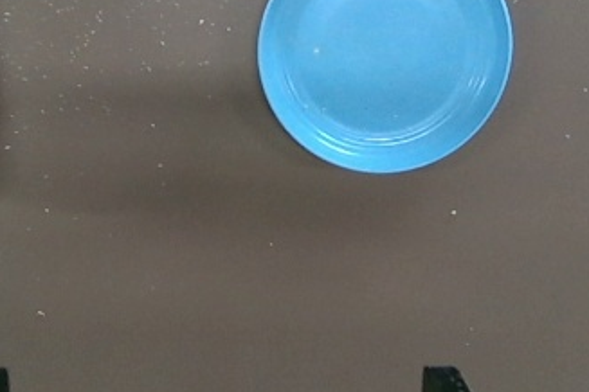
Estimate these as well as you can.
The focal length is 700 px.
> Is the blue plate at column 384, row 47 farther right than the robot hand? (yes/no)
yes
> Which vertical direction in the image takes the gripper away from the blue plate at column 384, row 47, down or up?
down
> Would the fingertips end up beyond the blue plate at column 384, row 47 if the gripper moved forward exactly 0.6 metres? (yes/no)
yes
